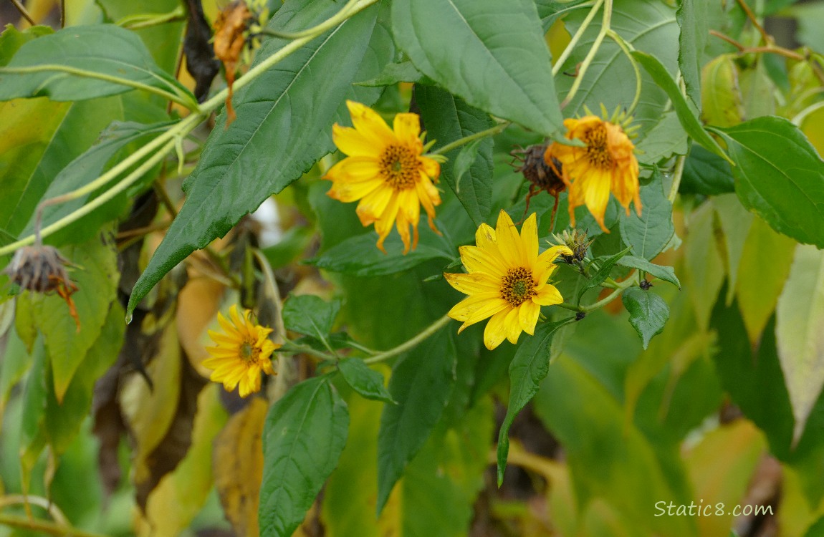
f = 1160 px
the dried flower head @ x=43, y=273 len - 3 cm
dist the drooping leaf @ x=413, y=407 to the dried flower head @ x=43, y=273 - 22 cm
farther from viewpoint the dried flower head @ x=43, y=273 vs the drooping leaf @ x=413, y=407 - The drooping leaf
